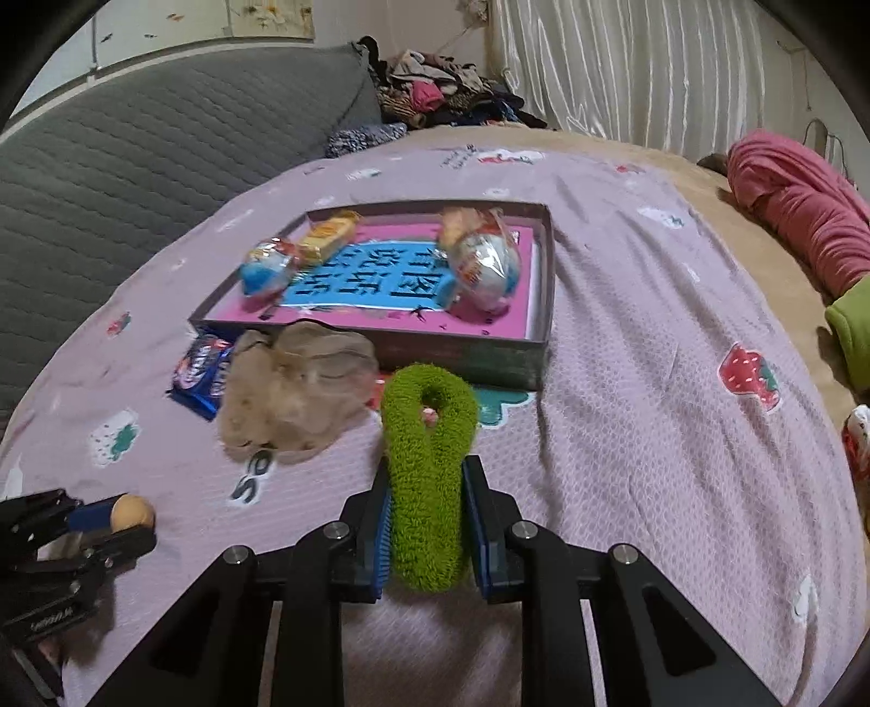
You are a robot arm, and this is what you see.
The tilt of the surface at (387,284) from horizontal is 4°.
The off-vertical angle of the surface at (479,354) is 4°.
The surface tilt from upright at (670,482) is 90°.
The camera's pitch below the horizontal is 40°.
